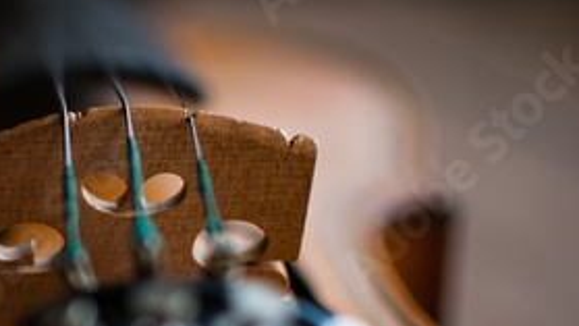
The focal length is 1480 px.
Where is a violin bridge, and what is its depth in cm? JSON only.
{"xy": [34, 206], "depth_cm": 16.5}
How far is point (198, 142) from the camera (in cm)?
16.4
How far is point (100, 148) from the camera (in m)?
0.16
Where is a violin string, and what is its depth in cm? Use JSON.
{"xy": [71, 206], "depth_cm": 16.1}
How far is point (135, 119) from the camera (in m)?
0.16
